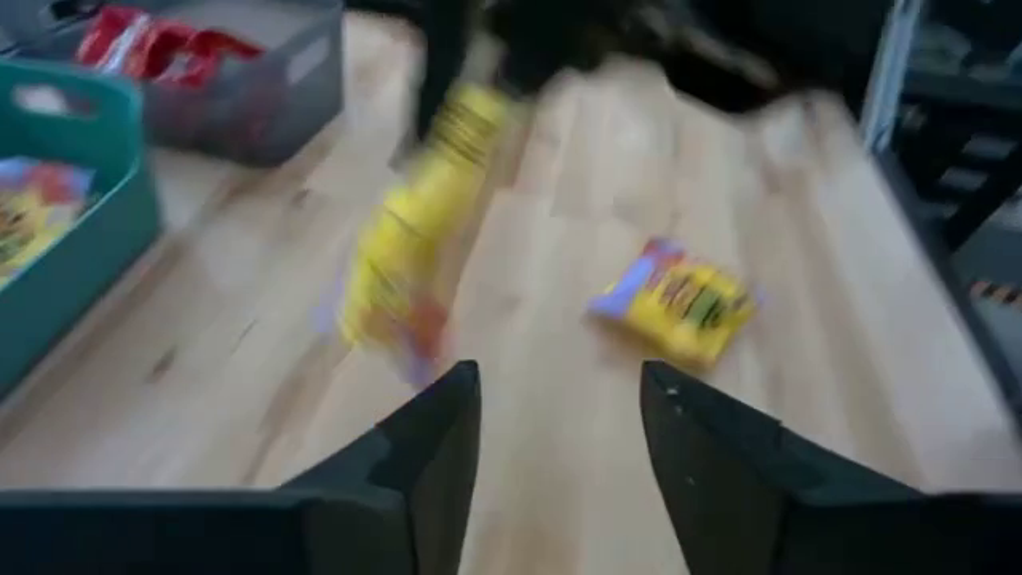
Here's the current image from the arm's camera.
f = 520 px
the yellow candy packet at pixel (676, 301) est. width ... 3 in
